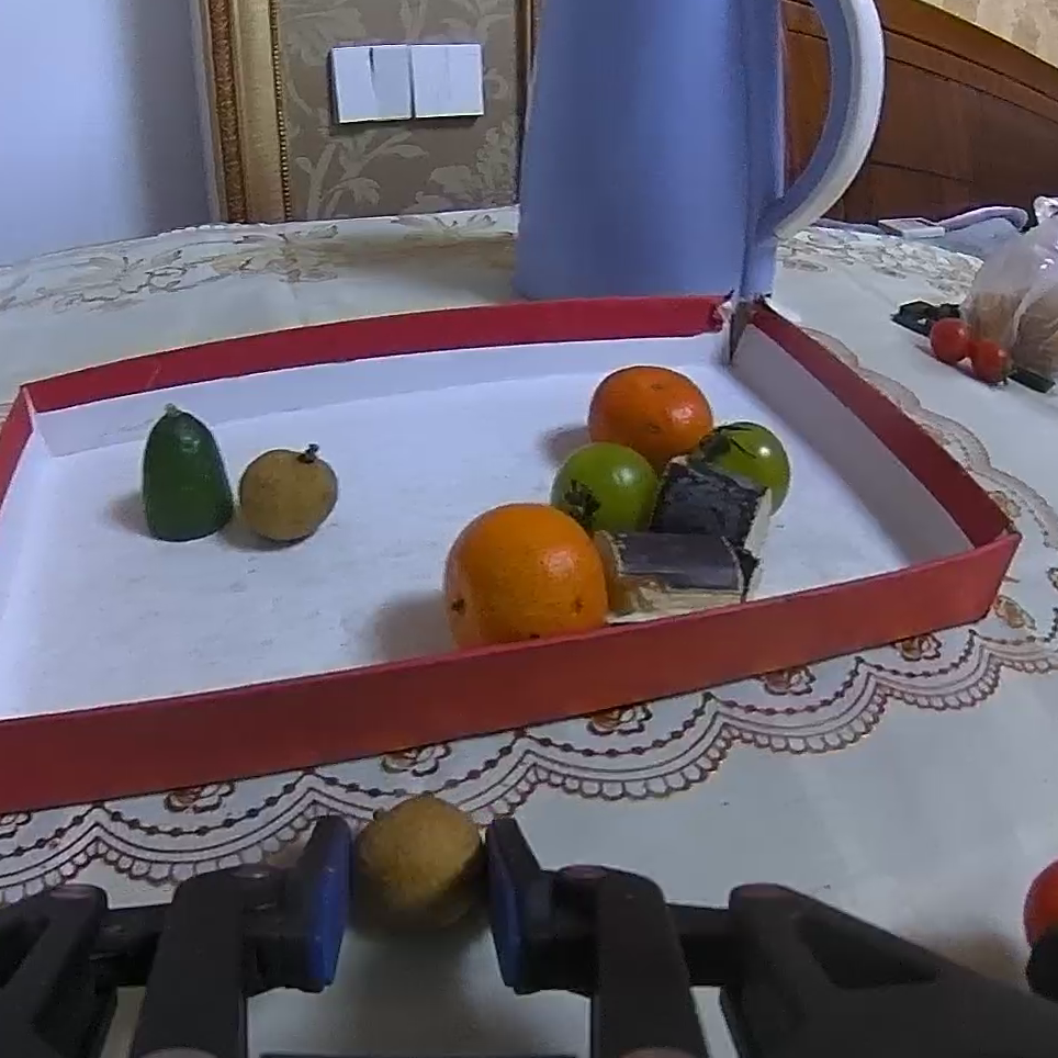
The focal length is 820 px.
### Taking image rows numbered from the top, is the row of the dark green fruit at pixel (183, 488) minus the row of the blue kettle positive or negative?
Positive.

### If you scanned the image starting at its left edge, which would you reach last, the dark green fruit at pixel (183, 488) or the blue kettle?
The blue kettle.

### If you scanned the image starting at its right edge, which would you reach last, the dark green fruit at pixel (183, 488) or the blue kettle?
The dark green fruit.

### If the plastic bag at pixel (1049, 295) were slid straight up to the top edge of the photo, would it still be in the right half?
Yes.

